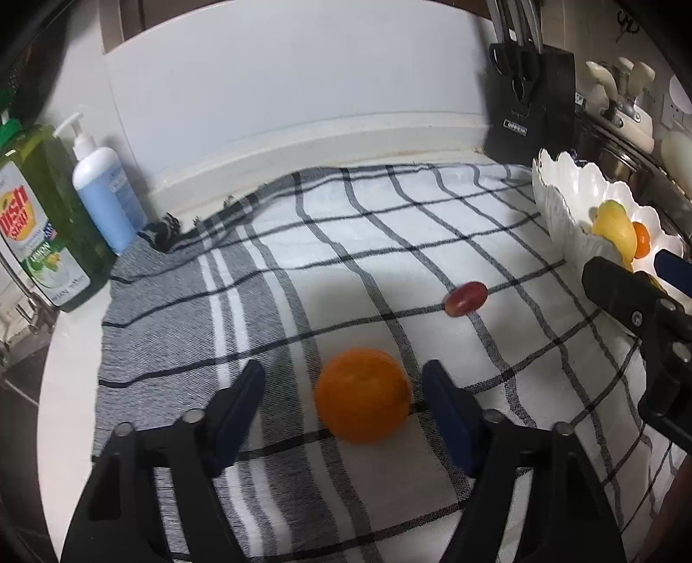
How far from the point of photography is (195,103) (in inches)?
8.22

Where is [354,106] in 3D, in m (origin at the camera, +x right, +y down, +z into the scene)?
(0.015, -0.242, 0.282)

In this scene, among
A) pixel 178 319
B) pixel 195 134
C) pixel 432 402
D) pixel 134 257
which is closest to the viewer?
pixel 432 402

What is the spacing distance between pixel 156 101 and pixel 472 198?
0.380 meters

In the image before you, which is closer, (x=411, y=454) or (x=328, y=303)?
(x=411, y=454)

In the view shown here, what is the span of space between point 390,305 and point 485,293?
67 millimetres

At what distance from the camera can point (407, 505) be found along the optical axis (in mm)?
98

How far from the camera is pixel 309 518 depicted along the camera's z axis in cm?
9.7

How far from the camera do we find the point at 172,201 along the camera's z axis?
26.9 centimetres

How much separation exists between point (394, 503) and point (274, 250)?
201 millimetres

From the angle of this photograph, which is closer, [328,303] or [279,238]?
[328,303]

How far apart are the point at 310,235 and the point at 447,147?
0.290 m

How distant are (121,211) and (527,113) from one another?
52.9cm

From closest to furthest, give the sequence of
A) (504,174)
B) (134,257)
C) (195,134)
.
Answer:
(134,257)
(195,134)
(504,174)

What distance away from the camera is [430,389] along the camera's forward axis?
0.102 m

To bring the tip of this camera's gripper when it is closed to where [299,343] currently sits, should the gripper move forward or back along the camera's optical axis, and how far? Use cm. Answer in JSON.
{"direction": "forward", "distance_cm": 3.2}

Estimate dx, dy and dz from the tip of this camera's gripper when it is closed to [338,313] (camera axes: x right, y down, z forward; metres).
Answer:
(-0.002, -0.022, 0.045)

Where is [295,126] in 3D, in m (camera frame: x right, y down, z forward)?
(-0.059, -0.208, 0.280)

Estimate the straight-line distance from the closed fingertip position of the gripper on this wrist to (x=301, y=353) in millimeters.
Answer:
37

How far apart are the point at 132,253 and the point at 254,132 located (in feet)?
0.647

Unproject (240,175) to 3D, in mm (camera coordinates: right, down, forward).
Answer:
(-126, -145, 286)

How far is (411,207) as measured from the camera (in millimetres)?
249

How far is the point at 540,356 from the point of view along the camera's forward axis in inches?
5.49

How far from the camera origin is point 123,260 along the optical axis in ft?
0.662

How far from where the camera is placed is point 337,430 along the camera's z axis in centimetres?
10.8

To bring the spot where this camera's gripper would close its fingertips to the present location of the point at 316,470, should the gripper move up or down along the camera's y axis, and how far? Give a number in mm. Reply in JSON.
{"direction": "down", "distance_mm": 55}

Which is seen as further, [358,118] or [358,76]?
[358,118]
